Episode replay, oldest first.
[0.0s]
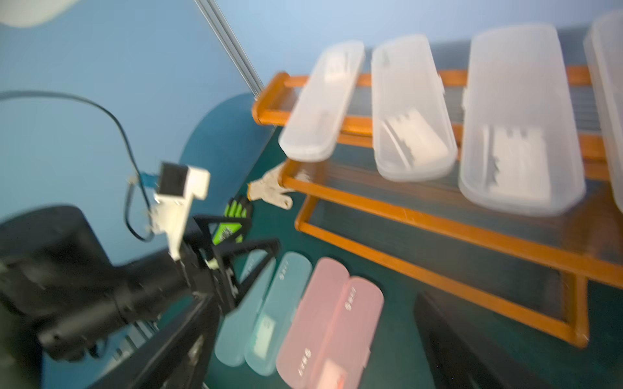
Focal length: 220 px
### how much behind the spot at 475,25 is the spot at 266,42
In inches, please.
8.8 in

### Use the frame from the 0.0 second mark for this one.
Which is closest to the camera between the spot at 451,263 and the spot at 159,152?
the spot at 451,263

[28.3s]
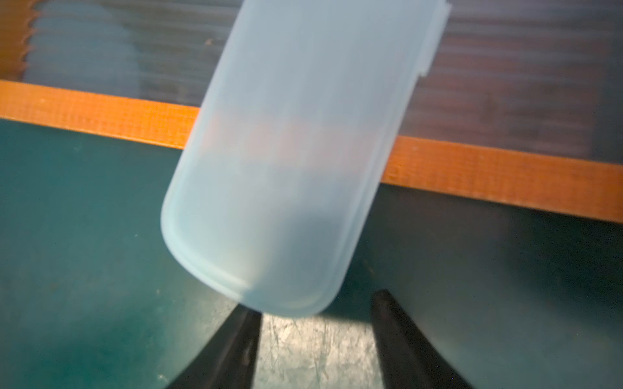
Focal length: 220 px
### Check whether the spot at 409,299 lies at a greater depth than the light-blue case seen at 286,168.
yes

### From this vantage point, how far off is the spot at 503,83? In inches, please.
4.1 in

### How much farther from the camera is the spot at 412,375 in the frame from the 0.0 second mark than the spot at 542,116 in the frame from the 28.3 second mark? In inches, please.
10.3 in

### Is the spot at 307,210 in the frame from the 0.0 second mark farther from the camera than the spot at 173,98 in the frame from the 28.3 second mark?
yes

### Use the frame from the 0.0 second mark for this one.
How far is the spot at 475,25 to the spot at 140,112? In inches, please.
27.8 in

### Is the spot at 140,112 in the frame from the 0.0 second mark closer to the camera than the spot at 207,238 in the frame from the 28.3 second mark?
no

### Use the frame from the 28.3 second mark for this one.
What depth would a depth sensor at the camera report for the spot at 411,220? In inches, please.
4.5 in

